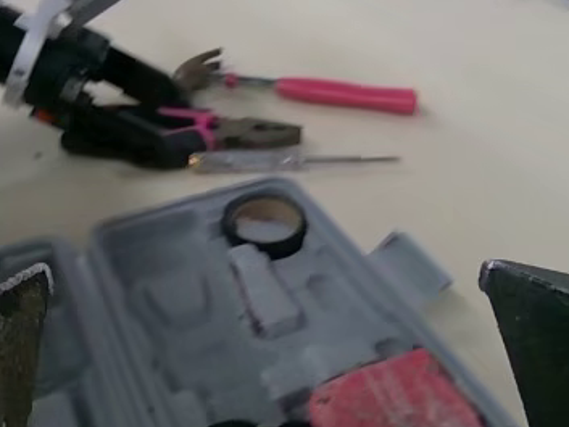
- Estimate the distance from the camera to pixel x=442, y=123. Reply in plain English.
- By my estimate, pixel x=442, y=123 is 47 cm from the camera.
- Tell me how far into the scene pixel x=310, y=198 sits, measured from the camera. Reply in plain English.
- From where the picture was taken, pixel x=310, y=198 is about 36 cm away.
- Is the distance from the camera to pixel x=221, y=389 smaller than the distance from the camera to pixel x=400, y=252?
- Yes
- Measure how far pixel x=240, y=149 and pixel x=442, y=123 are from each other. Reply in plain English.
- The 3D distance between pixel x=240, y=149 and pixel x=442, y=123 comes to 15 cm.
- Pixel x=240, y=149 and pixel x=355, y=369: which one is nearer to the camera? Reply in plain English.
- Comparing pixel x=240, y=149 and pixel x=355, y=369, the smaller distance from the camera belongs to pixel x=355, y=369.
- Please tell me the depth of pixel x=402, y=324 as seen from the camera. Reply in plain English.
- From the lens, pixel x=402, y=324 is about 29 cm away.
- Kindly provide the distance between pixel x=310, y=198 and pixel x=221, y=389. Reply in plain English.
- The straight-line distance between pixel x=310, y=198 and pixel x=221, y=389 is 13 cm.
